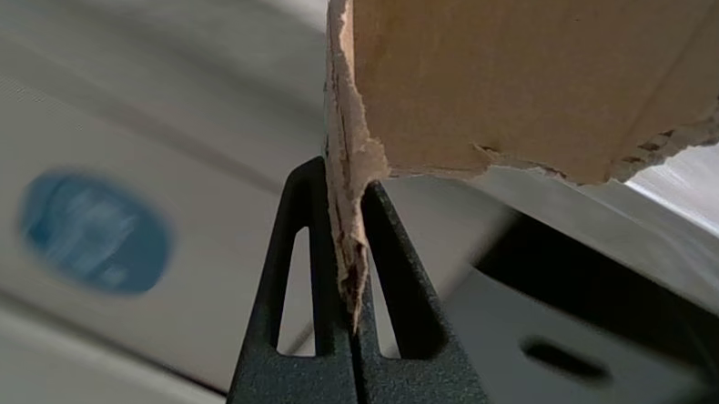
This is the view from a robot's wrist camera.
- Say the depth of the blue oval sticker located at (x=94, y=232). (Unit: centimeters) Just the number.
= 36.5
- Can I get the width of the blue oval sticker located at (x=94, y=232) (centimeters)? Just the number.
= 9.4
